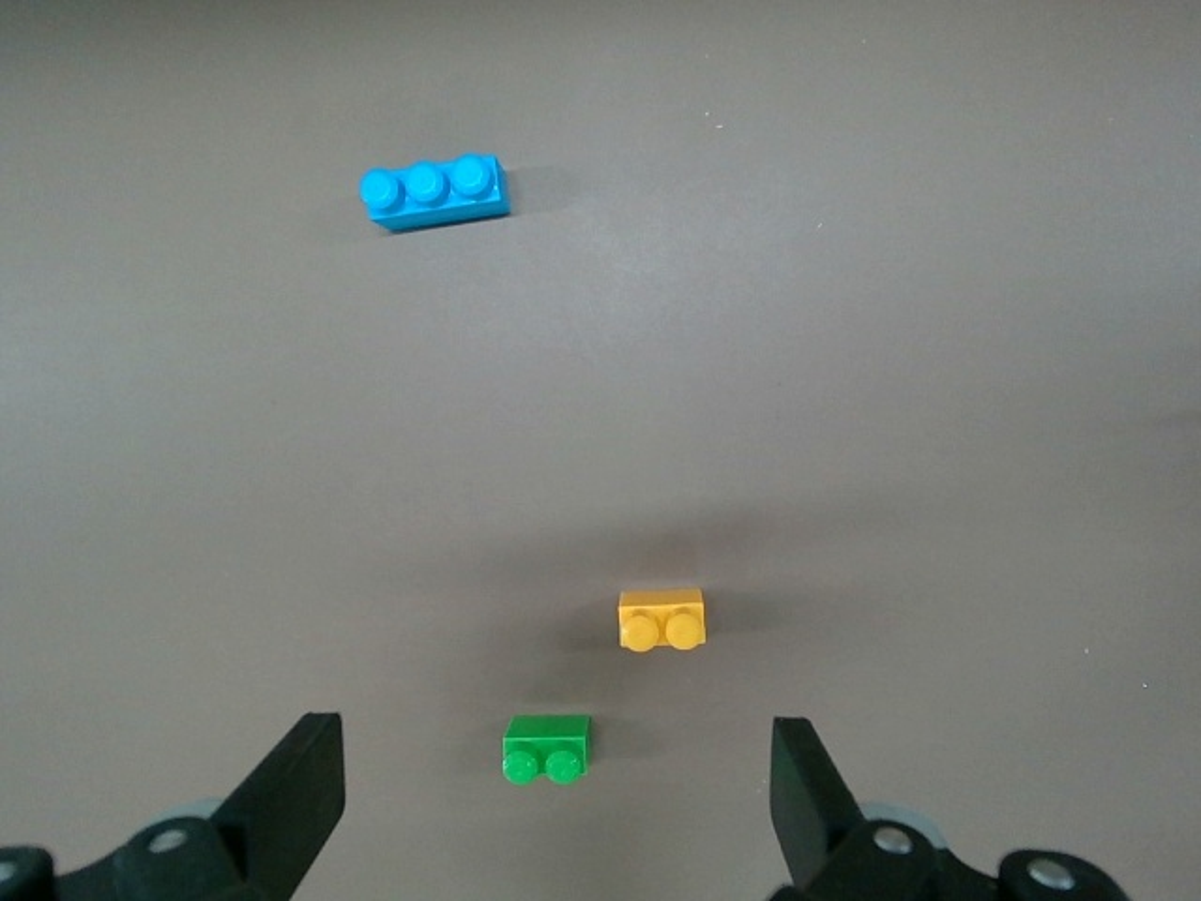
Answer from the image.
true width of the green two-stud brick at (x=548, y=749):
6.7 centimeters
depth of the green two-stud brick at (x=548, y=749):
54.1 centimeters
